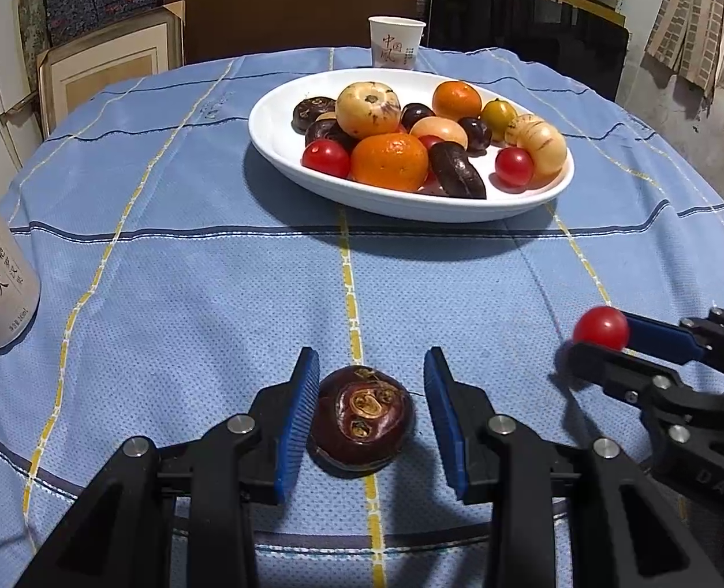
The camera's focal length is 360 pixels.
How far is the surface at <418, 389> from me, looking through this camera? Approx. 5.8 inches.
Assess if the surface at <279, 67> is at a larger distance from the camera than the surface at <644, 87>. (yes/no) No.
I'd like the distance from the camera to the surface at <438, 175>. Approx. 7.3 inches.
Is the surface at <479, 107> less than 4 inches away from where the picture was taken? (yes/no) No.
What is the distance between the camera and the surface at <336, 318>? Approx. 6.6 inches.
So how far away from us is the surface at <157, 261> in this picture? Approx. 7.3 inches.
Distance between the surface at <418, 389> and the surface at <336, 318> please Approx. 2.0 inches.
